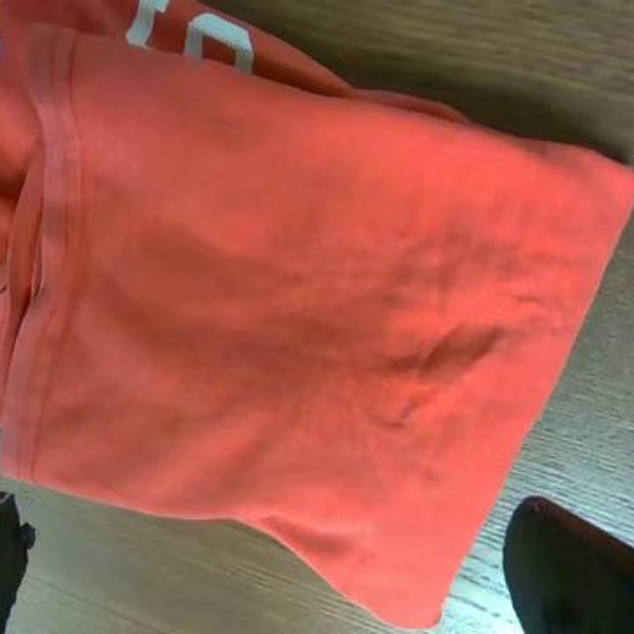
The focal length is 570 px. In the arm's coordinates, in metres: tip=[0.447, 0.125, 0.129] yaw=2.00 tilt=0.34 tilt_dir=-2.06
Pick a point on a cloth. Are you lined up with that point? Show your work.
Cloth: pixel (208, 265)
Where the gripper would land: (336, 355)
Gap right in the picture ≈ -0.048 m
Gap up in the picture ≈ 0.034 m
Picture right, in the arm's axes = (cos(yaw), sin(yaw)) = (cos(2.00), sin(2.00)) = (-0.416, 0.909)
Picture up, in the arm's axes = (-sin(yaw), cos(yaw)) = (-0.909, -0.416)
Move = gap right × picture right + gap up × picture up = -0.048 × (-0.416, 0.909) + 0.034 × (-0.909, -0.416) = (-0.011, -0.058) m
New position = tip + move = (0.447, 0.125) + (-0.011, -0.058) = (0.436, 0.067) m
Distance to move = √((-0.011)² + (-0.058)²) = 0.059 m
Lined up (within 0.02 m)? 0.059 ≥ 0.02, so no
